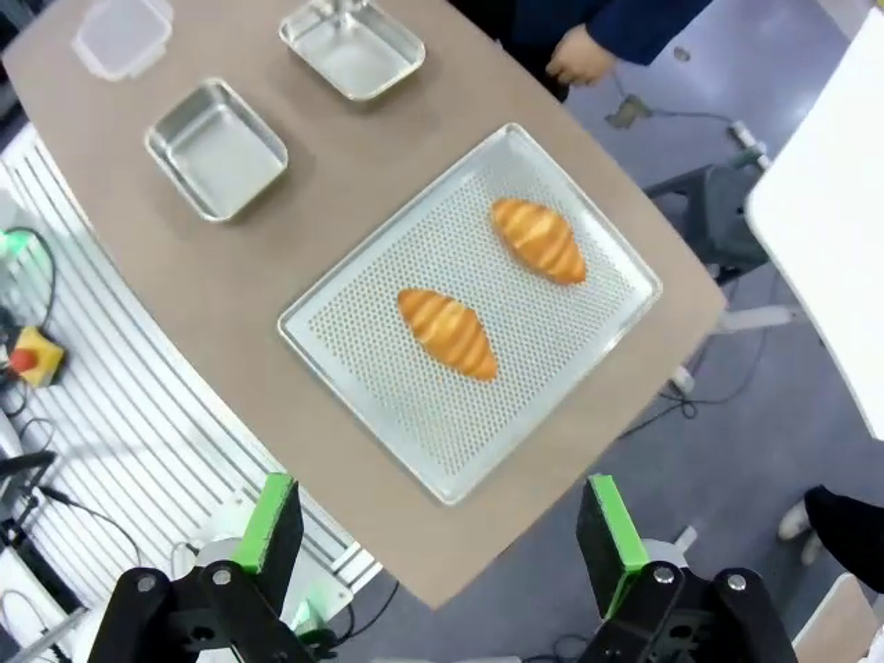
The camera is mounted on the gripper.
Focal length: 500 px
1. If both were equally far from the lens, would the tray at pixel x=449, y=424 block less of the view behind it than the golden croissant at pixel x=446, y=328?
no
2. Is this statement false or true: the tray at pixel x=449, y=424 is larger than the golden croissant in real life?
true
